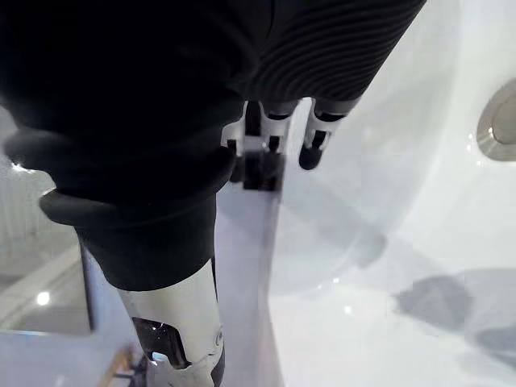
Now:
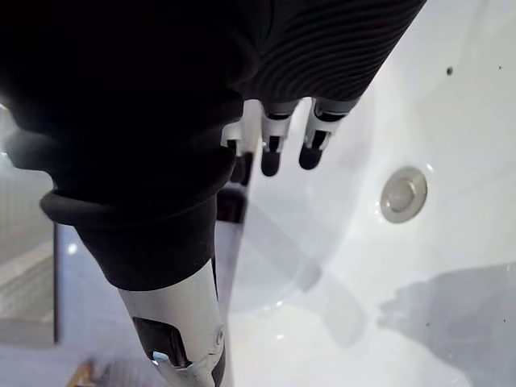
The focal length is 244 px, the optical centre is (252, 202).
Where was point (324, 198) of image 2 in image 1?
[386, 145]
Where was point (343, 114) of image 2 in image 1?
on the gripper
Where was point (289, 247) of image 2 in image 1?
[341, 212]
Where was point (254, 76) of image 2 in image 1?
on the gripper
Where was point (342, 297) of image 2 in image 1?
[424, 269]
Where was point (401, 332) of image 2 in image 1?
out of view
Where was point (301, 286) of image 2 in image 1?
[359, 261]
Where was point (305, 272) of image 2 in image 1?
[363, 243]
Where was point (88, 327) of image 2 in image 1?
[122, 314]
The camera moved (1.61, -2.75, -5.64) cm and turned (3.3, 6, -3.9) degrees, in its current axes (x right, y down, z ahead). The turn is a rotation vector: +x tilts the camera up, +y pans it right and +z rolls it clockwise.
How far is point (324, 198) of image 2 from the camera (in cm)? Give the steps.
In image 1: (386, 145)
Lens distortion: small
With the camera's turn undone = (386, 145) rotated by (-3.3, -6, 3.9) degrees = (356, 170)
Parallax in x = 356 - 324 = 32 px
Pixels from centre = 356 - 252 = 104 px
Depth = (focal length * move right - pixels from centre * move ahead) / parallax = (244 * 1.61 - 104 * (-5.64)) / 32 = (392.84 - (-586.56)) / 32 = 979.4 / 32 = 30.6 cm
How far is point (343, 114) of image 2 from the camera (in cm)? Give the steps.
In image 1: it moves with the camera, so can't triangulate
Depth ~ 11.4 cm
